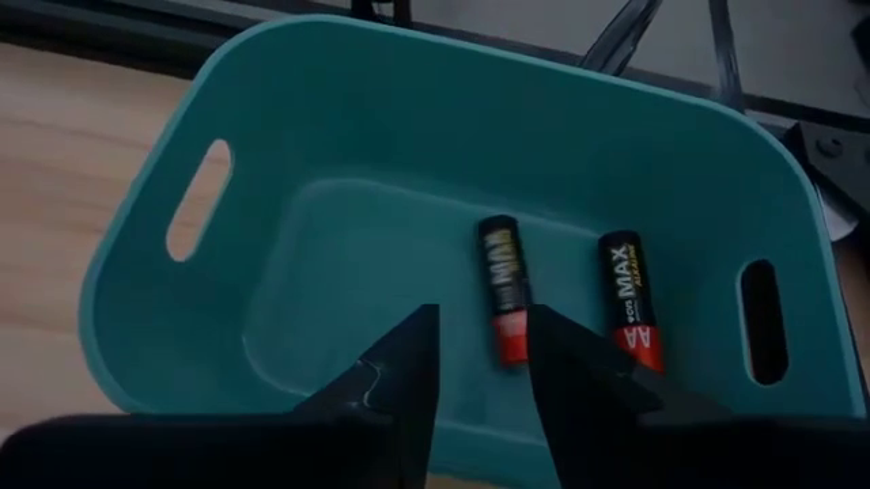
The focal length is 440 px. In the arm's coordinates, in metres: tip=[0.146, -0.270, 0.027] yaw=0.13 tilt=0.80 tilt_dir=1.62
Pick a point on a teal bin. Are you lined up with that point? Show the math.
Teal bin: at (339, 162)
Going straight down, the gripper lands at: (460, 354)
Gap right in the picture: about -0.045 m
Gap up in the picture: about 0.066 m
Picture right, in the arm's axes = (cos(yaw), sin(yaw)) = (cos(0.13), sin(0.13)) = (0.992, 0.130)
Picture up, in the arm's axes = (-sin(yaw), cos(yaw)) = (-0.130, 0.992)
Move = gap right * picture right + gap up * picture up = -0.045 * (0.992, 0.130) + 0.066 * (-0.130, 0.992) = (-0.053, 0.060) m
New position = tip + move = (0.146, -0.270) + (-0.053, 0.060) = (0.093, -0.210) m
Length of the move = sqrt((-0.053)^2 + 0.060^2) = 0.080 m
Lined up (within 0.02 m)? 0.080 >= 0.02, so no
